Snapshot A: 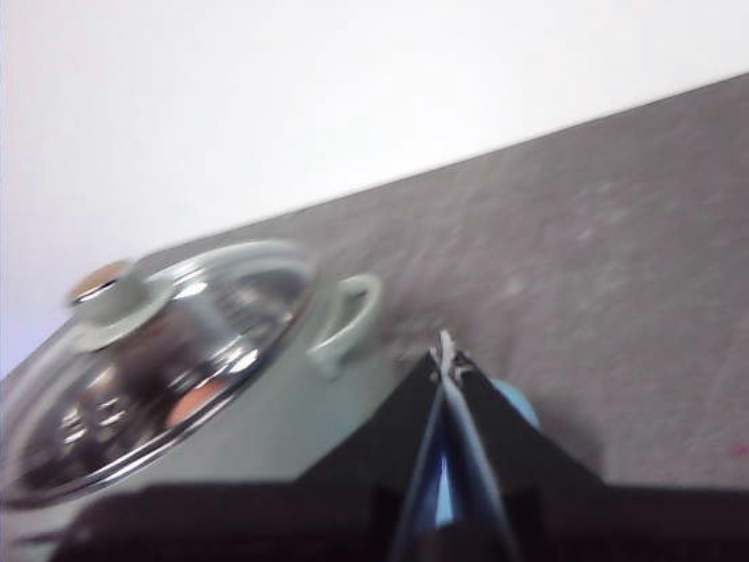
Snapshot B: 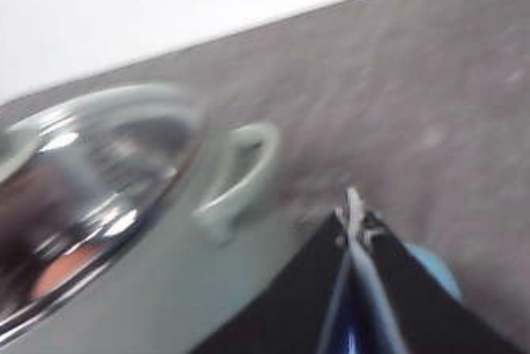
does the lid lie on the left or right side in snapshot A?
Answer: left
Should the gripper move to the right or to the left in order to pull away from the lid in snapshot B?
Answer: right
